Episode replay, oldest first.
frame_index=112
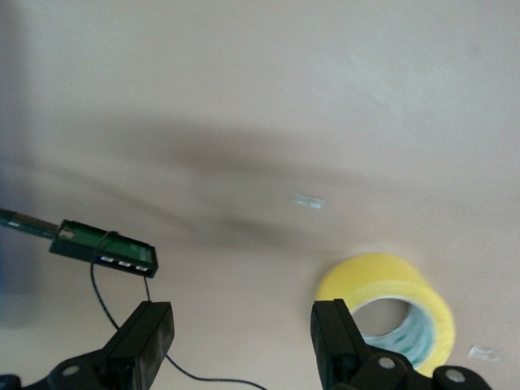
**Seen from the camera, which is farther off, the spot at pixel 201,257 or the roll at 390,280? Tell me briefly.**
The spot at pixel 201,257, by depth.

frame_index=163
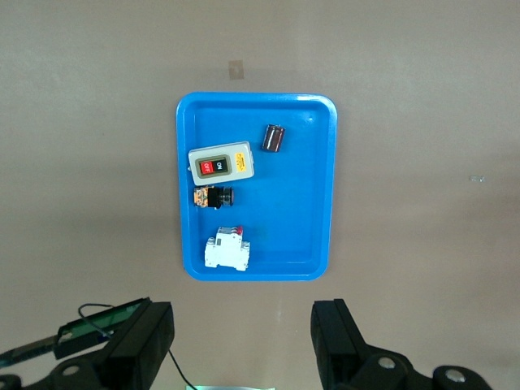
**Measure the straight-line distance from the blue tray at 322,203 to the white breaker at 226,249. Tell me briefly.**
18.8 centimeters or so.

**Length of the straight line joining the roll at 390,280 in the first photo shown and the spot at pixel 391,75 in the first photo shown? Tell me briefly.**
Roughly 16.9 centimeters.

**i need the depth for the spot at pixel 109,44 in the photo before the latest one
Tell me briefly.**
Somewhere near 25.7 centimeters.

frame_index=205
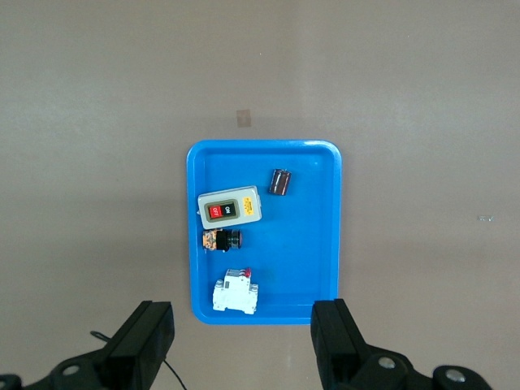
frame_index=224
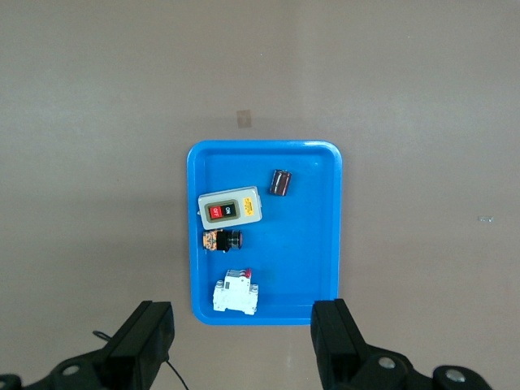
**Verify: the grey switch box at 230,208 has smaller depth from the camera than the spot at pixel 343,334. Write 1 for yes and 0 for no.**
0

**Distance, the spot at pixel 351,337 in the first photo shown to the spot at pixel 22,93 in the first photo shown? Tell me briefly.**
Around 32.2 centimeters.

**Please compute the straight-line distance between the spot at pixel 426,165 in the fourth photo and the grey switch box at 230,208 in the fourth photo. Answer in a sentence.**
It comes to 35.5 centimeters.

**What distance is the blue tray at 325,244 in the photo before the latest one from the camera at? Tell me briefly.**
Close to 57.5 centimeters.

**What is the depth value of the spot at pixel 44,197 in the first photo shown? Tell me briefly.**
Close to 29.9 centimeters.

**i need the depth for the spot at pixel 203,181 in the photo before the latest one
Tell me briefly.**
Roughly 55.9 centimeters from the viewpoint.

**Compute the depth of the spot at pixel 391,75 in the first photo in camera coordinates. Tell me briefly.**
Roughly 25.2 centimeters from the viewpoint.

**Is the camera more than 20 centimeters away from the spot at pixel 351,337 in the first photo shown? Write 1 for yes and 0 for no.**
0

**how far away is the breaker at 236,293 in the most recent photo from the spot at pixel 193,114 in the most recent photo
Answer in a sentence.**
I get 32.3 centimeters.

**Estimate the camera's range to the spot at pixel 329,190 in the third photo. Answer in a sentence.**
It's 55.6 centimeters away.

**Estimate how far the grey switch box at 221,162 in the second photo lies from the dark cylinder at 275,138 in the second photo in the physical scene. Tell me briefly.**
Roughly 9.9 centimeters in a straight line.

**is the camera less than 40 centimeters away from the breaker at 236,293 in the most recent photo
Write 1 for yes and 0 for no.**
0

